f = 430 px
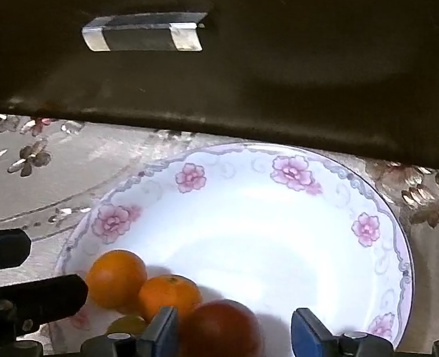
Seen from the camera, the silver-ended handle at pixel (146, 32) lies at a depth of 10.2 inches.
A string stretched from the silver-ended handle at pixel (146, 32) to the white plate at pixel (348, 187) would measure 6.1 inches.
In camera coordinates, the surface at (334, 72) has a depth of 9.8 inches.
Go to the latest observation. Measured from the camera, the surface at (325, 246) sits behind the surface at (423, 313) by 1.2 inches.
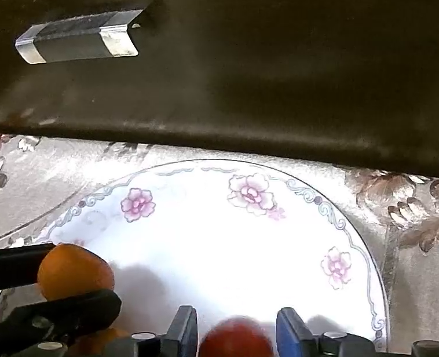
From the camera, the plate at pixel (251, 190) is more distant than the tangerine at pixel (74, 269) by 1.6 inches.
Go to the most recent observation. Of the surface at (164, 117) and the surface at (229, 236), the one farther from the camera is the surface at (164, 117).
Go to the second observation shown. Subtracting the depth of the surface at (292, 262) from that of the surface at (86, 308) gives -1.2 inches.
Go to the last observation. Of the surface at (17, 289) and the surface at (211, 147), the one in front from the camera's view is the surface at (17, 289).
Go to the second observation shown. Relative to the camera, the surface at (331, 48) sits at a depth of 7.5 inches.
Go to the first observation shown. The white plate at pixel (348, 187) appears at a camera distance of 8.9 inches.
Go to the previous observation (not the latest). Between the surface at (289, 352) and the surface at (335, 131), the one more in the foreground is the surface at (289, 352).
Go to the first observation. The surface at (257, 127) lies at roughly 11.8 inches from the camera.
